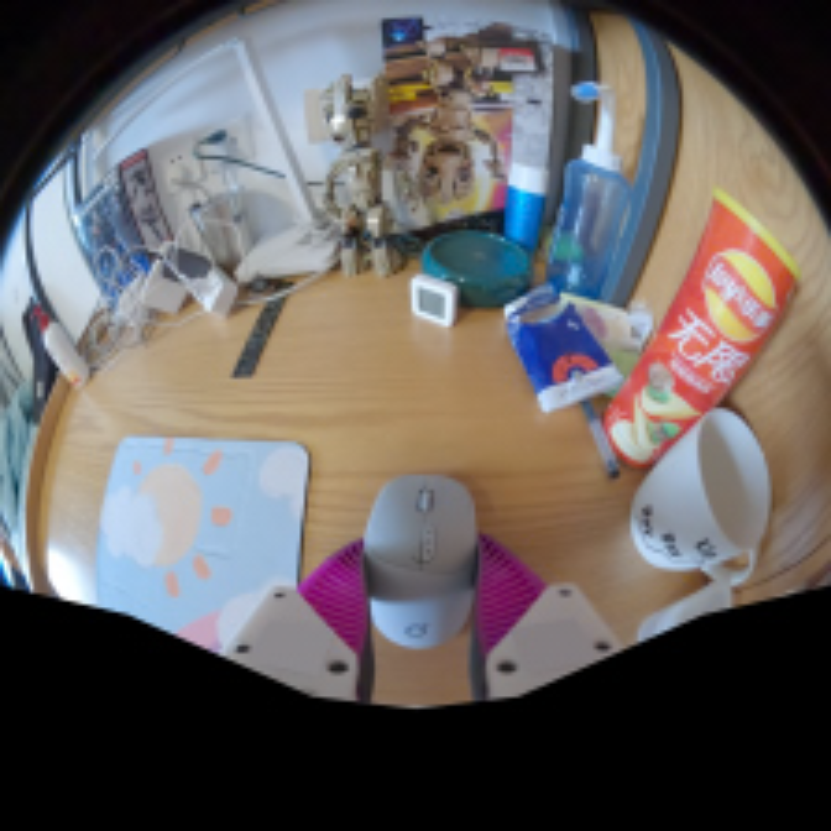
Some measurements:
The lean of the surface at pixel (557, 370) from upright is 76 degrees.
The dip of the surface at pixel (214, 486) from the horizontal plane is 0 degrees.
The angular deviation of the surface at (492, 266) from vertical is 87 degrees.
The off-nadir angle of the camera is 33 degrees.
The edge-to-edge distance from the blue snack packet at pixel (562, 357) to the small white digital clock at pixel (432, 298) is 45 millimeters.
